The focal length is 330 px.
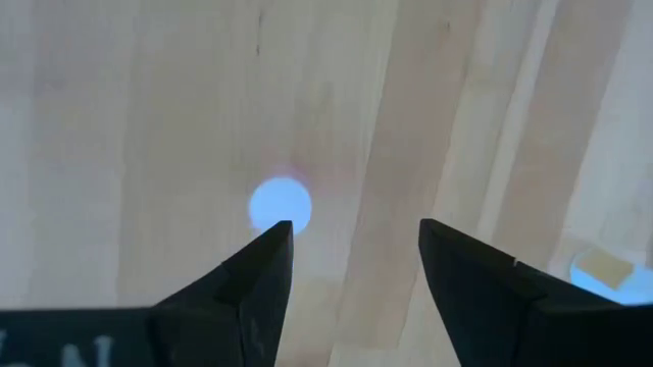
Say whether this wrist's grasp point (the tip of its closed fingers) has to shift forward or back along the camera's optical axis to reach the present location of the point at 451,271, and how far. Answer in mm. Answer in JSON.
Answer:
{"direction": "back", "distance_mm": 25}

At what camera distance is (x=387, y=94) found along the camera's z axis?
195 millimetres

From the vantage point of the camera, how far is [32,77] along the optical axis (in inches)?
6.89

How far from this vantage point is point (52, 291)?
0.197m

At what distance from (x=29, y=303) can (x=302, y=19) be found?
23.5 cm

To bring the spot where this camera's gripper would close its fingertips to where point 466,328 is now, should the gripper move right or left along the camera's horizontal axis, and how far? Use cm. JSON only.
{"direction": "right", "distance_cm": 2.3}

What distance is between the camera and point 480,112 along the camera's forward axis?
0.203 meters

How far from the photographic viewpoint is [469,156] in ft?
0.680

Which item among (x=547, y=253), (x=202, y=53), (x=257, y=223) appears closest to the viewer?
(x=202, y=53)

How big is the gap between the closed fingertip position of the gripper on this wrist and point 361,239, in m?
0.103

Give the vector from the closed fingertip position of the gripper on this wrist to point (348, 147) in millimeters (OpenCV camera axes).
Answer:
(3, -39, 90)

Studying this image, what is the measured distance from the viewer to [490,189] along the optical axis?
21.3 cm

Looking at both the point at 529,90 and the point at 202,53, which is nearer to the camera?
the point at 202,53

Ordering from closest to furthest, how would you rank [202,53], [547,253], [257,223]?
[202,53] < [257,223] < [547,253]

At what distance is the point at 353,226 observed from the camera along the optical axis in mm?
208

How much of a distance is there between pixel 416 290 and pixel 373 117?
0.118 m

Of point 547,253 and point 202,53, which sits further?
point 547,253

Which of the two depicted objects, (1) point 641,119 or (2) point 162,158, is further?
(1) point 641,119

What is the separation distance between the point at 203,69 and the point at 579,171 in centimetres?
24.7

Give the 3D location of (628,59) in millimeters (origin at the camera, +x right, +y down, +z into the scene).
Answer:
(192, -77, 206)

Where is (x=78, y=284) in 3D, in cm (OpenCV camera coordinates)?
(-15.1, 6.4, 19.8)

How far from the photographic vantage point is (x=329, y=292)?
215 millimetres

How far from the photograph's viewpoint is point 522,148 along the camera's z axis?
8.26 inches

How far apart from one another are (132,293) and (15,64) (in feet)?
0.467

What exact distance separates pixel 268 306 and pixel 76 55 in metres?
0.184

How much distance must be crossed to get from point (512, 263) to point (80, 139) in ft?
0.707

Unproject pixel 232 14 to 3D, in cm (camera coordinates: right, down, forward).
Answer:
(-5.1, -9.1, 17.9)
